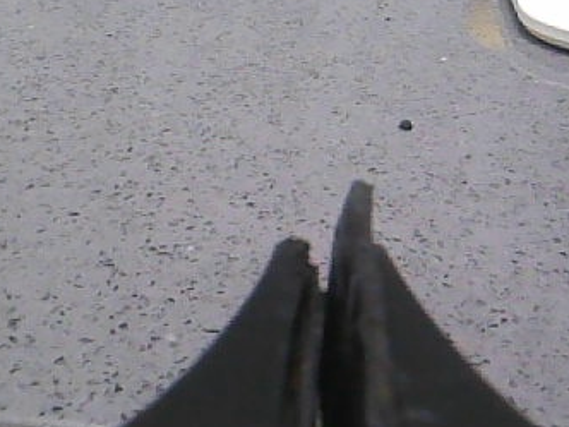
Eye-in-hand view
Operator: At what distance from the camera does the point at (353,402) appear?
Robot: 9.5 centimeters
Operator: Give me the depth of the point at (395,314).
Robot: 9.7 centimeters
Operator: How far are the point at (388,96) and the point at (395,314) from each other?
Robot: 26.4 centimeters
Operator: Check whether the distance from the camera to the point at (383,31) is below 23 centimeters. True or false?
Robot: False
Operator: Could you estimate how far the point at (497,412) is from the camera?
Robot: 7.8 centimeters
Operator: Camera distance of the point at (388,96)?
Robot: 35.3 centimeters
